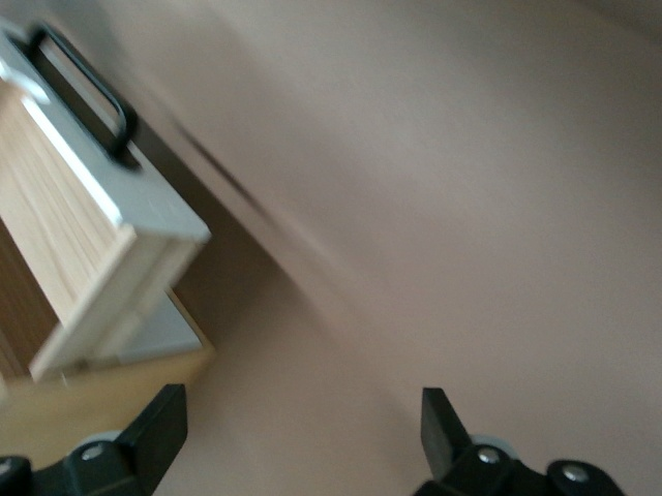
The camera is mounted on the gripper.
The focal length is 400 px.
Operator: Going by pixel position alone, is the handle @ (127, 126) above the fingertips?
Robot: Yes
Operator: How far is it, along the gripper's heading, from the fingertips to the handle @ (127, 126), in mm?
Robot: 166mm
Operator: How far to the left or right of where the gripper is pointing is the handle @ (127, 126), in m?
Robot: Left by 0.149m
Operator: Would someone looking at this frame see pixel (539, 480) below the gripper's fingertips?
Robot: Yes
